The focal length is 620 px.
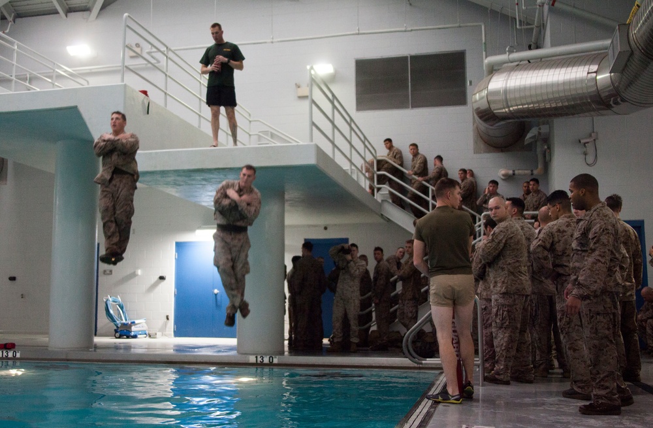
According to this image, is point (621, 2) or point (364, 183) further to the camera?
point (364, 183)

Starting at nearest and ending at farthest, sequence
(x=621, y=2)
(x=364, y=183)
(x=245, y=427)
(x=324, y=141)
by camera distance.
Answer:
1. (x=245, y=427)
2. (x=621, y=2)
3. (x=364, y=183)
4. (x=324, y=141)

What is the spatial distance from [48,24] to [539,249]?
16.6 m

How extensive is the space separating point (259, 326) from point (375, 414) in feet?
16.1

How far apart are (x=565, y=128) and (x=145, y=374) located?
28.6 ft

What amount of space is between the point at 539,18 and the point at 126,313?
12250 millimetres

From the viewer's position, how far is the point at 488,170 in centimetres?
1505

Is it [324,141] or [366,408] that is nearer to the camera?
[366,408]

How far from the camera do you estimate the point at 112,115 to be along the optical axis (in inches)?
237

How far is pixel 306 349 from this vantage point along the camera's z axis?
37.1 feet

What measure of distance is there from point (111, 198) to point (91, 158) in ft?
18.9

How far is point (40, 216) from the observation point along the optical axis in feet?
56.1

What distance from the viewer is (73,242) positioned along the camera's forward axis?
1091cm

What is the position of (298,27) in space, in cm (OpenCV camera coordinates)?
(-76, -501, 1667)

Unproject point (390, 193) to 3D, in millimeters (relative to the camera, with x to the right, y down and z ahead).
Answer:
(1505, -489, 14539)

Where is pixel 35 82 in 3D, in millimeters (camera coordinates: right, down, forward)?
(-8389, -3785, 17922)

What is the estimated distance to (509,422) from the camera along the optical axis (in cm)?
445

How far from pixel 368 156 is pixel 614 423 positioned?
12.0 metres

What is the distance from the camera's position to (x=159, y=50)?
1022 cm

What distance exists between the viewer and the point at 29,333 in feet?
54.7

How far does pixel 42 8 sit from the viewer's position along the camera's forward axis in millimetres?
18000

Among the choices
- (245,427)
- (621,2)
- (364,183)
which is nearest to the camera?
(245,427)

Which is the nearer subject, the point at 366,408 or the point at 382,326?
the point at 366,408
